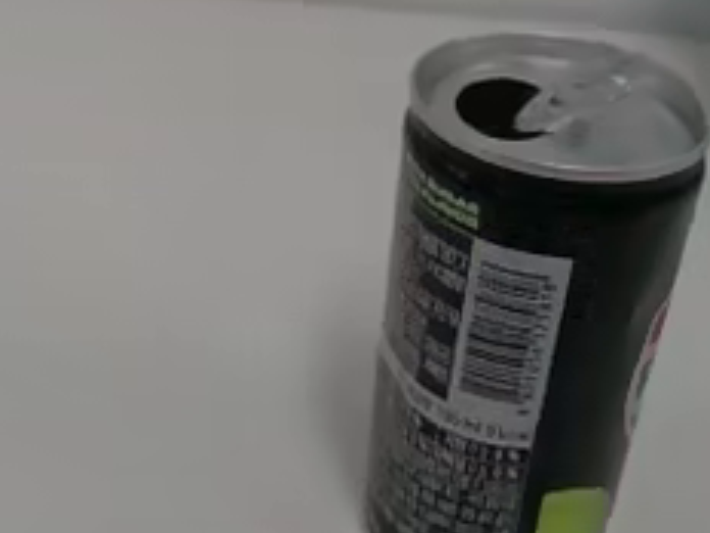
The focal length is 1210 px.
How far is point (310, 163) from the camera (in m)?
0.390
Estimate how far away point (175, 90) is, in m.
0.420
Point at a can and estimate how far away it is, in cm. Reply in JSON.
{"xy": [540, 237], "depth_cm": 19.0}
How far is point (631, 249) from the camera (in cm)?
19.4
